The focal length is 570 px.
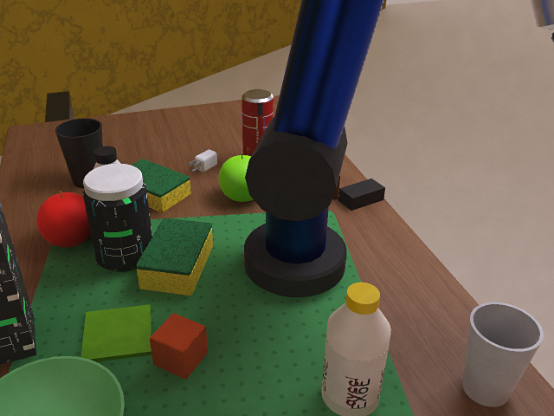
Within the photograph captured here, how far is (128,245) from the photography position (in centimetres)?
73.6

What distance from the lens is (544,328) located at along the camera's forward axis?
73.41 inches

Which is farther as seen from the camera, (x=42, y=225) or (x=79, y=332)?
(x=42, y=225)

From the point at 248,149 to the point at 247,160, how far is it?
99mm

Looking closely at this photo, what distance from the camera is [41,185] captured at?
37.39 inches

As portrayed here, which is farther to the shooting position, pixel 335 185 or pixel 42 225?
pixel 42 225

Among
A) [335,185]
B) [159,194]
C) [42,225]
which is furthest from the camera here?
[159,194]

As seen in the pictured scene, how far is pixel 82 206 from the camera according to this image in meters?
0.78

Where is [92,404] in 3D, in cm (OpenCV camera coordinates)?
(-18.9, 20.1, 57.1)

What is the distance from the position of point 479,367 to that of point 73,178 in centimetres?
68.8

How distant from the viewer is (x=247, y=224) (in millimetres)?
862

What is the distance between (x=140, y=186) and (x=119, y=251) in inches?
3.62

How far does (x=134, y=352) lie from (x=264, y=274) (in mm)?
186

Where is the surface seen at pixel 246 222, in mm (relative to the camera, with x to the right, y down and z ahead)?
(-47, 22, 868)

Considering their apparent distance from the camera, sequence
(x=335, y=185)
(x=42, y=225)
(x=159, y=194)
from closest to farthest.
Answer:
(x=335, y=185) → (x=42, y=225) → (x=159, y=194)

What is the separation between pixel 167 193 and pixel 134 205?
169 millimetres

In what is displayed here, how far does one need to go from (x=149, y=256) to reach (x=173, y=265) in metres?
0.04

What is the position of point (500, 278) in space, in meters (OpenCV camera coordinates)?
(0.794, 0.251, 2.066)

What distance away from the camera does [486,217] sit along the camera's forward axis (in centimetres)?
239.6

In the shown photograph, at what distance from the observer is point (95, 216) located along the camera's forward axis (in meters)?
0.71

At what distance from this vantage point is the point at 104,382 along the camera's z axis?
571mm

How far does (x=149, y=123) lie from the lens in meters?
1.17
